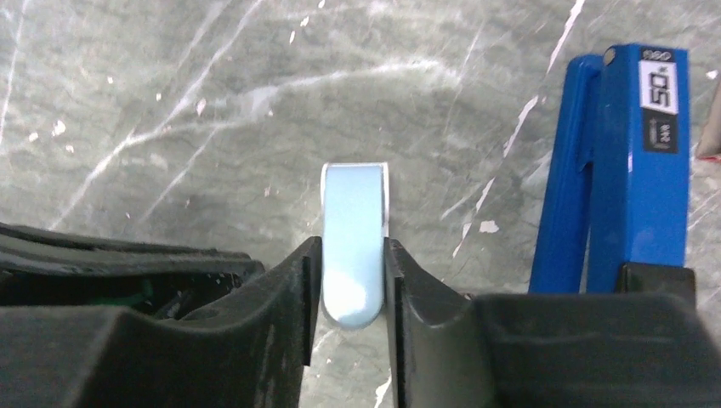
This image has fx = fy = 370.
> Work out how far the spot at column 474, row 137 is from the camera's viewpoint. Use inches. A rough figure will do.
7
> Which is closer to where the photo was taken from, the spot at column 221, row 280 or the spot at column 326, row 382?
spot at column 221, row 280
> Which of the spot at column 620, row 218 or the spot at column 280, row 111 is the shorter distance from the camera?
spot at column 620, row 218
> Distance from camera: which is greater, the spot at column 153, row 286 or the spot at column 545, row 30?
spot at column 545, row 30
